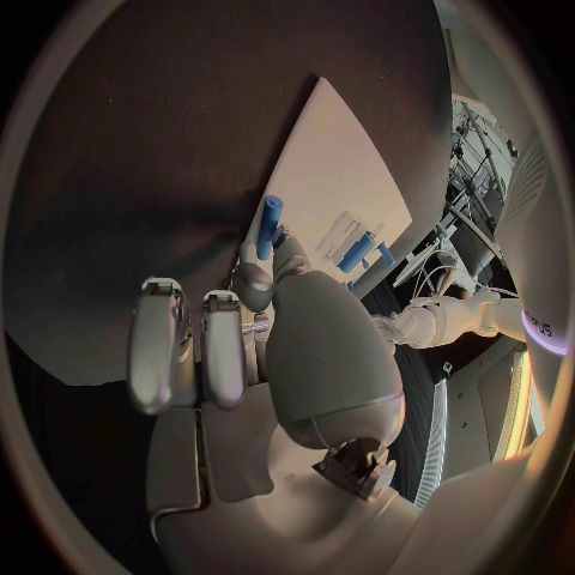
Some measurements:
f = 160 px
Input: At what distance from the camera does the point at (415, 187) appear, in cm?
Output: 20.5 cm
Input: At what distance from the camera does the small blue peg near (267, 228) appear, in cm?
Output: 12.2 cm
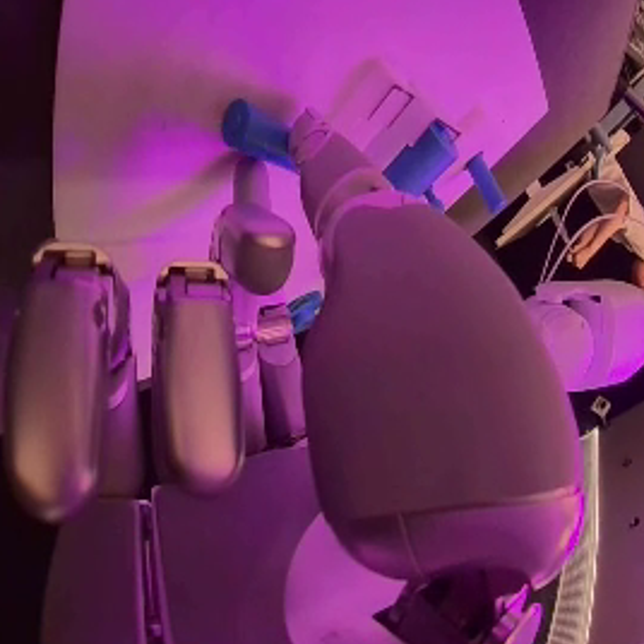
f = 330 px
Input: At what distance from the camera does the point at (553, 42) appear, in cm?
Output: 16.0 cm
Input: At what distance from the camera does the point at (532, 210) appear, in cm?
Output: 139.8 cm
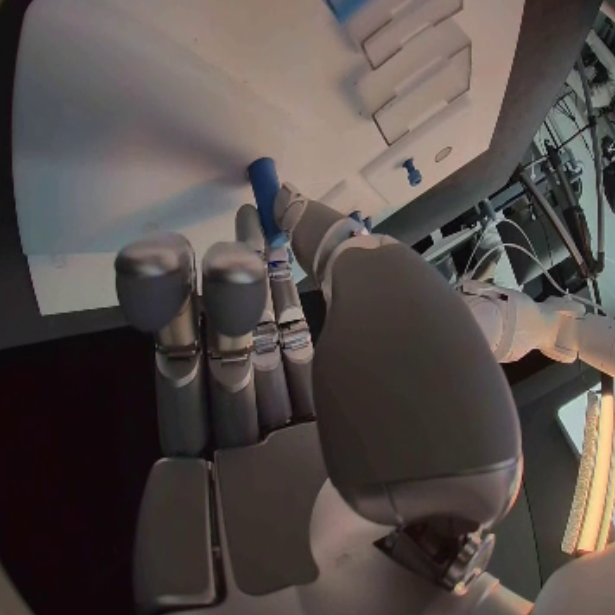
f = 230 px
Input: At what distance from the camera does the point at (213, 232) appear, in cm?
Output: 17.3 cm
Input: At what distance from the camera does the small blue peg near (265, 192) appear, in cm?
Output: 12.0 cm
